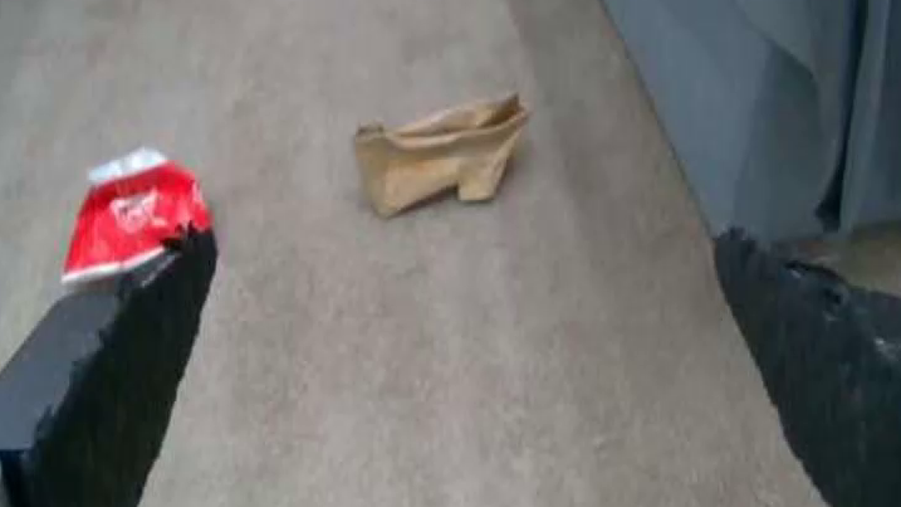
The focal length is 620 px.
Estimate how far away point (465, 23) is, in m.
0.854
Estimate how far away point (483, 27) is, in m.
0.843
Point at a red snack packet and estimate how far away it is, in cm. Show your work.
Location: (141, 201)
Edge pixels: (72, 237), (196, 181)
Apparent size = sqrt((196 - 72)^2 + (237 - 181)^2) = 136 px
Real size: about 14.2 cm
Distance = focal length * real size / apparent size = 620 * 14.2 / 136 = 64.7 cm
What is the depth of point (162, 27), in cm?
98.0
